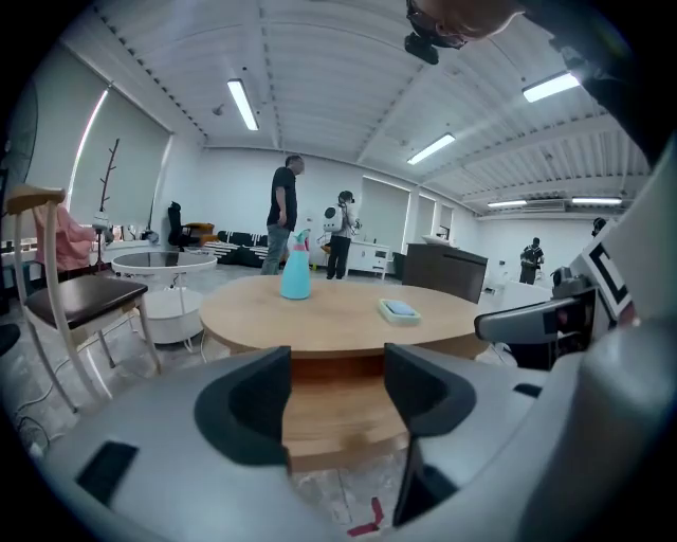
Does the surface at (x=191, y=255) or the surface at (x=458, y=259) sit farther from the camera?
The surface at (x=458, y=259).

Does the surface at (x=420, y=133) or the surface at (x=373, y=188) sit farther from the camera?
The surface at (x=373, y=188).

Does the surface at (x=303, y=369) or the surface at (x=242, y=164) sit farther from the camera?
The surface at (x=242, y=164).

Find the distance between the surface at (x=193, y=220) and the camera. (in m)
2.74 m.

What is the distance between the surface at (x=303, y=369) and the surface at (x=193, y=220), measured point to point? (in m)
4.22 m.

